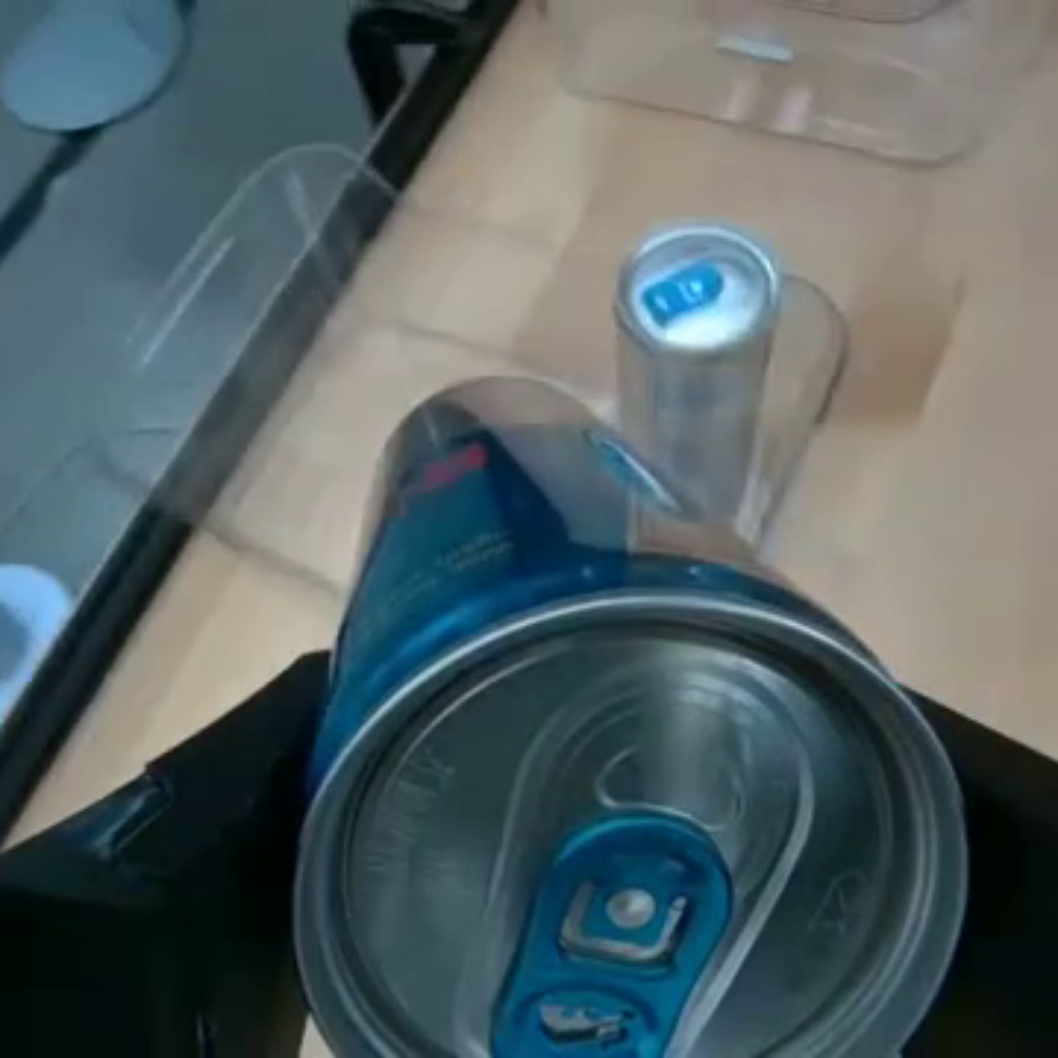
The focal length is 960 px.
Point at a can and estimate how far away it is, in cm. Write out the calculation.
Position in the image: (636, 839)
Opposite edges: (324, 718), (921, 718)
Size in the image = 921 - 324 = 597 px
Actual size: about 4.8 cm
Distance = focal length * actual size / size in the image = 960 * 4.8 / 597 = 7.7 cm
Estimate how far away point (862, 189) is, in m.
0.480
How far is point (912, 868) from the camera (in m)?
0.076
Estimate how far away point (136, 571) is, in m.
0.448
